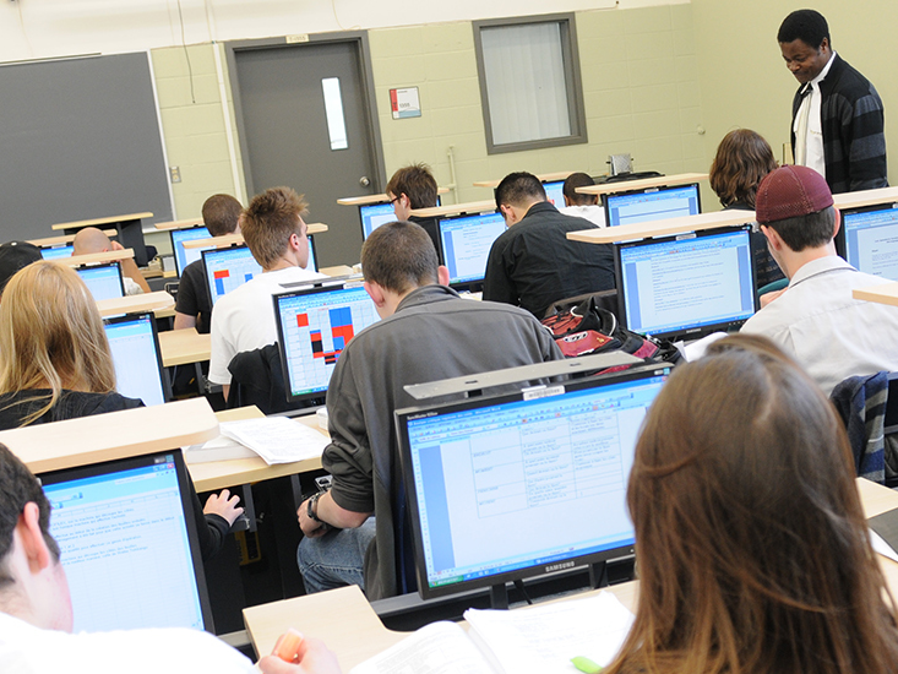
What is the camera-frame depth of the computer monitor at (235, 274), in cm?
514.5
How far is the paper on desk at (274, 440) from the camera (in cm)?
308.2
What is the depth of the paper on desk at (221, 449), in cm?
302.0
